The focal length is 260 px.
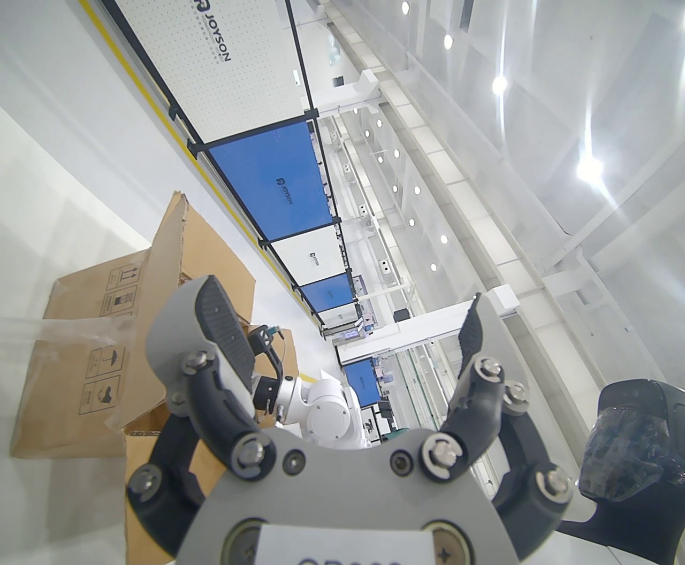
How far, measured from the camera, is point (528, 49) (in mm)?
3971

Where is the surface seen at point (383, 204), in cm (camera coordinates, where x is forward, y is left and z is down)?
(819.6, -115.7, -252.7)

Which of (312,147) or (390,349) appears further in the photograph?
(390,349)

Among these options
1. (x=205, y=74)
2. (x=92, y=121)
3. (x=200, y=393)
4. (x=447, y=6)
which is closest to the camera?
(x=200, y=393)

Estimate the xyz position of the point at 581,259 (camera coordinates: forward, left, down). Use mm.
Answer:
(4493, -4295, -434)

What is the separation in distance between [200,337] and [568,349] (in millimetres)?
6530

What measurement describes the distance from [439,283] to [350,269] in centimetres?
400.8

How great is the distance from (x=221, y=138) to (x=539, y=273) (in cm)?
610.8

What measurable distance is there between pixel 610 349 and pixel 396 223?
590.2 cm

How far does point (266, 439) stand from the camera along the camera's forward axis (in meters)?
0.06

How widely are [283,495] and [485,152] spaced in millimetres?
6912

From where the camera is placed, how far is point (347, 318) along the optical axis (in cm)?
626.9

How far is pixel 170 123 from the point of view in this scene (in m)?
1.98

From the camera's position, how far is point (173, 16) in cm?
148.6

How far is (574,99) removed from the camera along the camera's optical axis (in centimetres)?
365.2

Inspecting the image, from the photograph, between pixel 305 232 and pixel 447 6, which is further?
pixel 447 6

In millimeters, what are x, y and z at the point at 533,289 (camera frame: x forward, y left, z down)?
(5262, -3906, 146)

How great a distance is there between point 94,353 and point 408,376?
761.5 cm

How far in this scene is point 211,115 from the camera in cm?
206.4

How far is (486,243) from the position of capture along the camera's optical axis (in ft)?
18.49

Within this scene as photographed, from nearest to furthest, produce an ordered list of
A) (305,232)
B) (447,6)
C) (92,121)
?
(92,121)
(305,232)
(447,6)

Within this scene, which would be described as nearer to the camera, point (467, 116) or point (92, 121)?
point (92, 121)

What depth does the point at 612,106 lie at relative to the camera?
3.21m
